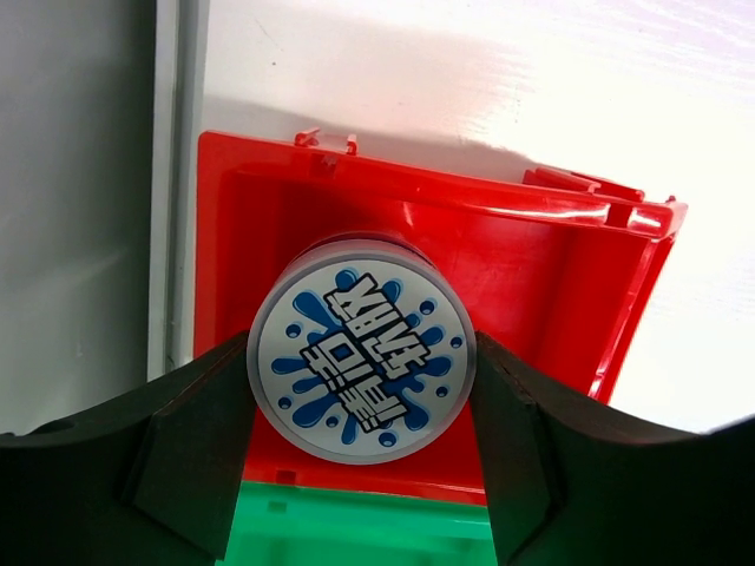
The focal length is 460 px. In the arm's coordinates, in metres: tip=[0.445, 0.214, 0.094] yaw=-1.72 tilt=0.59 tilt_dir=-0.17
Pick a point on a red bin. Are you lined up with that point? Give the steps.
Red bin: at (555, 271)
Going straight down, the gripper lands at: (360, 340)
Offset right in the picture ≈ 0.093 m
Offset up in the picture ≈ 0.002 m
Picture right, in the arm's axes = (cos(yaw), sin(yaw)) = (cos(-1.72), sin(-1.72)) = (-0.149, -0.989)
Picture up, in the arm's axes = (-sin(yaw), cos(yaw)) = (0.989, -0.149)
Move = offset right × picture right + offset up × picture up = 0.093 × (-0.149, -0.989) + 0.002 × (0.989, -0.149) = (-0.012, -0.092) m
New position = tip + move = (0.445, 0.214) + (-0.012, -0.092) = (0.433, 0.122) m
Length of the move = √((-0.012)² + (-0.092)²) = 0.093 m
Lined up (within 0.02 m)? 0.093 ≥ 0.02, so no
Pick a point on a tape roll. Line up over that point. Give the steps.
Tape roll: at (360, 360)
Going straight down, the gripper lands at: (360, 340)
Offset right in the picture ≈ 0.000 m
Offset up in the picture ≈ 0.004 m
Picture right, in the arm's axes = (cos(yaw), sin(yaw)) = (cos(-1.72), sin(-1.72)) = (-0.149, -0.989)
Picture up, in the arm's axes = (-sin(yaw), cos(yaw)) = (0.989, -0.149)
Move = offset right × picture right + offset up × picture up = 0.000 × (-0.149, -0.989) + 0.004 × (0.989, -0.149) = (0.004, -0.001) m
New position = tip + move = (0.445, 0.214) + (0.004, -0.001) = (0.449, 0.213) m
Length of the move = √(0.004² + (-0.001)²) = 0.004 m
Already lined up (within 0.02 m)? 0.004 < 0.02, so yes
